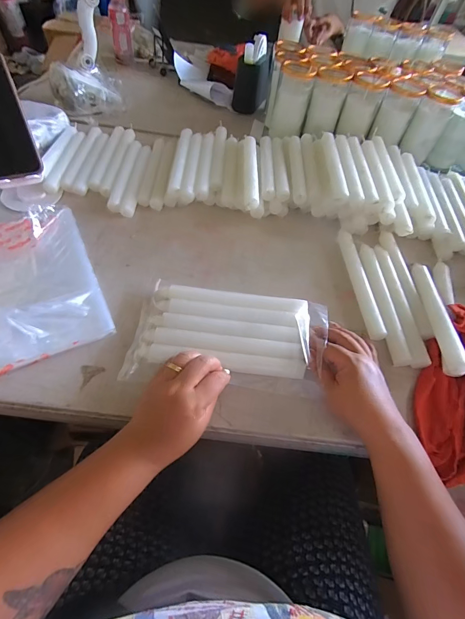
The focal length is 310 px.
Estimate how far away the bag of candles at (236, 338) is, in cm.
38.6
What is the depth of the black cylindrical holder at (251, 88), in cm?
76.8
